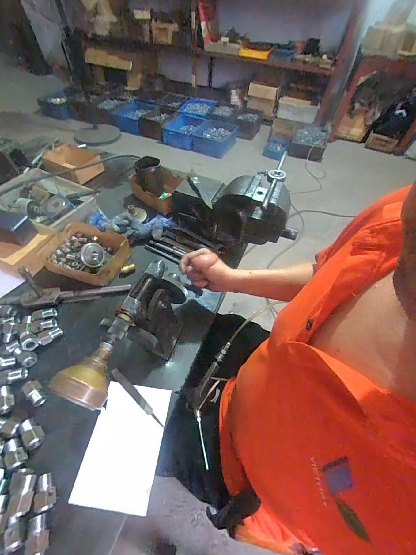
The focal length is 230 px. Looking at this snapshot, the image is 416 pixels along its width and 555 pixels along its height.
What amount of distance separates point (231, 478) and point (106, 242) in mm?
579

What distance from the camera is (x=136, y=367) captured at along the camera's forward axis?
0.44 meters

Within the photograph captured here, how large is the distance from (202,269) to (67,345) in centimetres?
31.4

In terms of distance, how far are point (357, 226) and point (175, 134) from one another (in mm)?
2507

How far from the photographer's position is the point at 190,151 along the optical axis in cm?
234.3

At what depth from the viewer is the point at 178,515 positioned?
2.465 ft

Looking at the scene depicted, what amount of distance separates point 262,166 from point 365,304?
268.2 cm

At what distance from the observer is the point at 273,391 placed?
0.29 m

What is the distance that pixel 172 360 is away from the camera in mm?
454

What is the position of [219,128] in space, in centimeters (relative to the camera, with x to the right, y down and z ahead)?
(11.8, -157.1, 246.7)

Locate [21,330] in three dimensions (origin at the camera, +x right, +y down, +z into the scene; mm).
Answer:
(-361, 102, 452)

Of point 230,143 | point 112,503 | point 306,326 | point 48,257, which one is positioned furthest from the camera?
point 230,143

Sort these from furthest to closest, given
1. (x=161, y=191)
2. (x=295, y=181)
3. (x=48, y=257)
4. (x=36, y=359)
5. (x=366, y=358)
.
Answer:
1. (x=295, y=181)
2. (x=161, y=191)
3. (x=48, y=257)
4. (x=36, y=359)
5. (x=366, y=358)

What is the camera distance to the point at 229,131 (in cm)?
251.7

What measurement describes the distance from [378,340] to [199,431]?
1.471ft

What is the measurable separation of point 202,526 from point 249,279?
2.746 feet

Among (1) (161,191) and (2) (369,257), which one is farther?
(1) (161,191)

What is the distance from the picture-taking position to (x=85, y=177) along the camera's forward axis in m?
0.77

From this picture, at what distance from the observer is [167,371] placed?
442 millimetres

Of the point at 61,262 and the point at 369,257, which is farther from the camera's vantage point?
the point at 61,262

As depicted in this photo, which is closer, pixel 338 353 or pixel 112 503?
pixel 338 353

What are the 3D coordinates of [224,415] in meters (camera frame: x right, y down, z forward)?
(0.034, 0.283, 0.479)

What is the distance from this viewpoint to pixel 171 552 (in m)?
0.69
